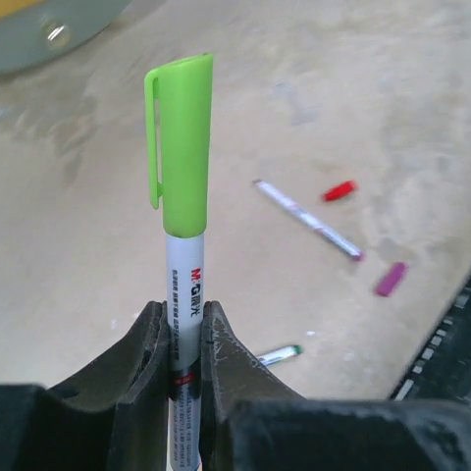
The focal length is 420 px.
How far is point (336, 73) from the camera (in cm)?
47.4
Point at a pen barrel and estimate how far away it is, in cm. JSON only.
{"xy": [185, 249], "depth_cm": 10.6}
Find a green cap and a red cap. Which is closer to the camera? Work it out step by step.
Green cap: pixel (178, 82), depth ~ 8.7 cm
Red cap: pixel (344, 188), depth ~ 43.1 cm
Comparison: 8.7 < 43.1
Closer: green cap
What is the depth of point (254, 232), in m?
0.418
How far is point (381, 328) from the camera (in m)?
0.418
